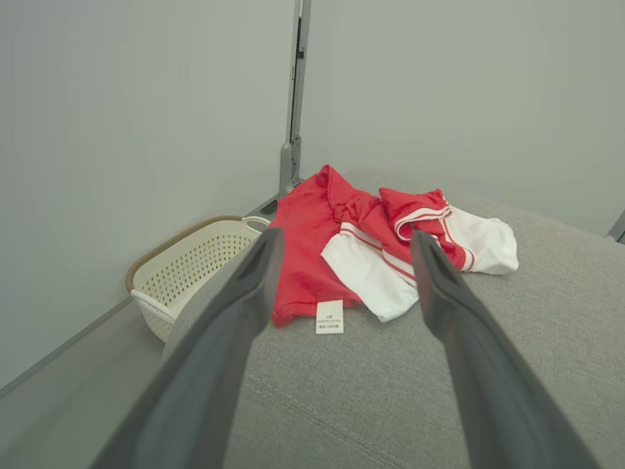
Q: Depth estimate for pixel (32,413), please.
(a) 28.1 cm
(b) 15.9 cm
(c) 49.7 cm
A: c
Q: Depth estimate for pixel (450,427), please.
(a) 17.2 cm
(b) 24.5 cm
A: b
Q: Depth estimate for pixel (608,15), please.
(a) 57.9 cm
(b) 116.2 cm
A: a
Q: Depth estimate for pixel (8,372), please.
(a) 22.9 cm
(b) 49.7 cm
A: b
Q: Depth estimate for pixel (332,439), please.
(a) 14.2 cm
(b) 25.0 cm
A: b
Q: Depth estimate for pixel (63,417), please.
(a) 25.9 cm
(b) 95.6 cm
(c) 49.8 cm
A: c
